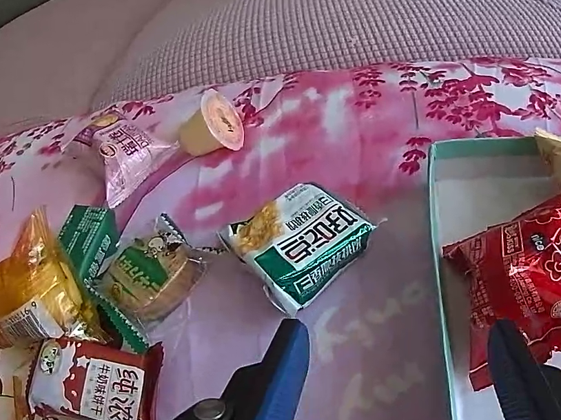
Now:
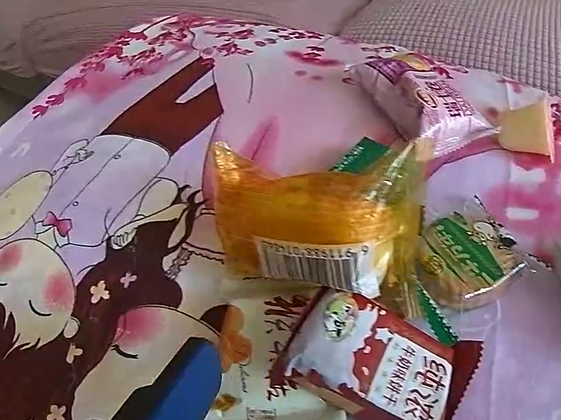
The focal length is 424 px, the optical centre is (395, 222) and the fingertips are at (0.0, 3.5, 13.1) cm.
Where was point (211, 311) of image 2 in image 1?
[12, 386]
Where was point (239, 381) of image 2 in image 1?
out of view
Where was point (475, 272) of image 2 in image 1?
[146, 284]
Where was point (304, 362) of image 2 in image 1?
[35, 400]
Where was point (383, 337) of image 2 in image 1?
[82, 363]
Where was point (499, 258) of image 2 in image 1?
[166, 264]
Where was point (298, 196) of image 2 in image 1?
out of view
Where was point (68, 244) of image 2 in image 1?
out of view
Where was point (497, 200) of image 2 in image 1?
[185, 208]
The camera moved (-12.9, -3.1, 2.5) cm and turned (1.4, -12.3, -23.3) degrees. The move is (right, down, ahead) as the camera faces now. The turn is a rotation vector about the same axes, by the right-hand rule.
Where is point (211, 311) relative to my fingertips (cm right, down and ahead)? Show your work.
In image 1: (12, 386)
Lens distortion: too large to triangulate
Depth by eye ≈ 19.6 cm
Right of the camera ≈ -9.3 cm
Down from the camera ≈ 4.5 cm
From the fingertips = (right, down, depth) − fingertips = (-9.3, 4.5, 19.6) − (0.0, 3.5, 13.1) = (-9.3, 1.0, 6.5) cm
Is that point where the fingertips would close? no
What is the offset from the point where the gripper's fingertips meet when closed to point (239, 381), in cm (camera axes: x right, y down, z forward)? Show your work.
In image 1: out of view, so can't triangulate
Depth by eye ≈ 15.9 cm
Right of the camera ≈ -6.5 cm
Down from the camera ≈ 6.6 cm
From the fingertips = (right, down, depth) − fingertips = (-6.5, 6.6, 15.9) − (0.0, 3.5, 13.1) = (-6.5, 3.1, 2.8) cm
Is that point where the fingertips would close? no
